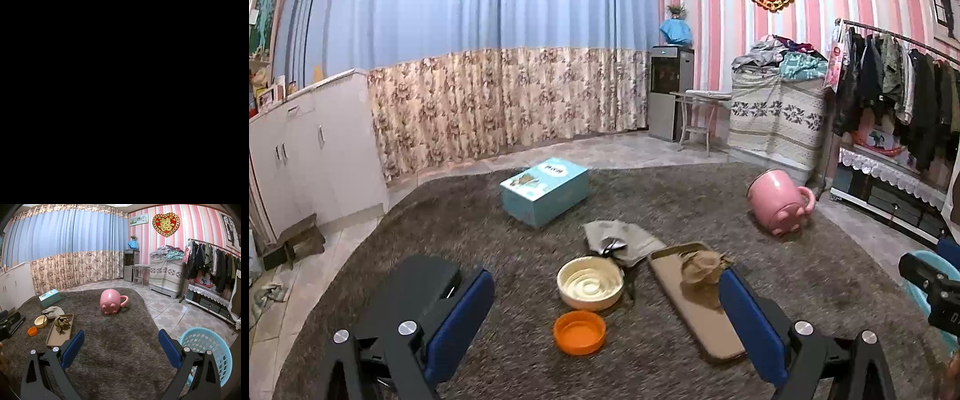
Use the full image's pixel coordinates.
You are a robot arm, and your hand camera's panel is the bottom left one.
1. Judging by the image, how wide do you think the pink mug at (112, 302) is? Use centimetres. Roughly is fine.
Approximately 8 centimetres
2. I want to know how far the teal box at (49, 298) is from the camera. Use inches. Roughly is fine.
Approximately 14 inches
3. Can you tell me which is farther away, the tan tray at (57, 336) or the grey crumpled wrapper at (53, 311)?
The grey crumpled wrapper
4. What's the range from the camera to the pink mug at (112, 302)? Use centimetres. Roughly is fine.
Approximately 31 centimetres
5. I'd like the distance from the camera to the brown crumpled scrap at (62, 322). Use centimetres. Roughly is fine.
Approximately 23 centimetres
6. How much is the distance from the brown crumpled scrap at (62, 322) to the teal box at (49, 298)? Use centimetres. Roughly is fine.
Approximately 23 centimetres
